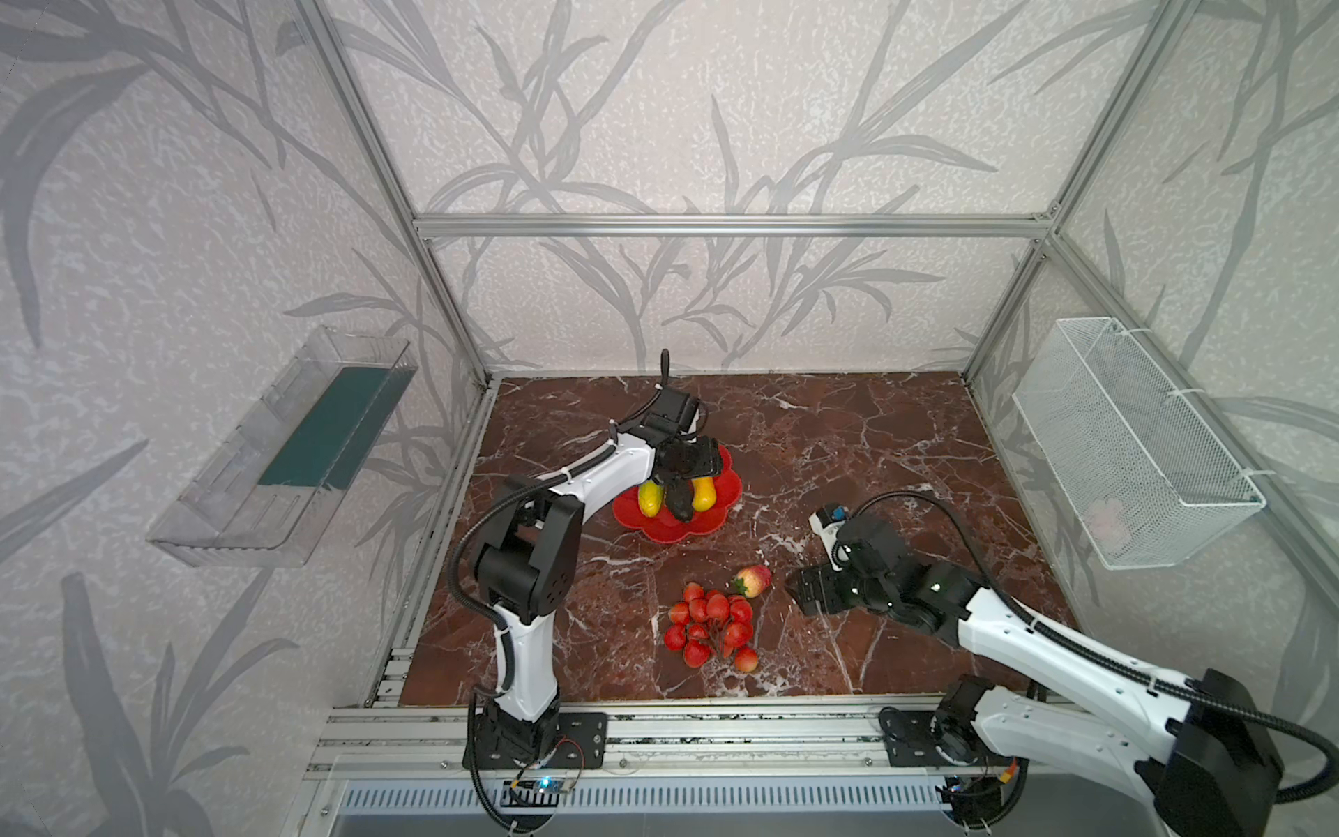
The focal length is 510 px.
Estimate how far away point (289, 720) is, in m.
0.712
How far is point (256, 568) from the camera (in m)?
0.655
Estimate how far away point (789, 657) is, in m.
0.835
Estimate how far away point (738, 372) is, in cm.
126.7
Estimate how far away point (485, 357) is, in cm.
122.7
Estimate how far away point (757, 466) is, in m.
1.073
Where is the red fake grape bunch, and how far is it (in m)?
(706, 624), 0.834 m
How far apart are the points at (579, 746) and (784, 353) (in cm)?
88.6
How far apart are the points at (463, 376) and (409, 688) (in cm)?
66.7
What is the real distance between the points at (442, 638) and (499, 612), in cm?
40.3
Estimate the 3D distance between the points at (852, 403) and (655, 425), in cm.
59.1
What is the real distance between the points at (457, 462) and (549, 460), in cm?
22.1
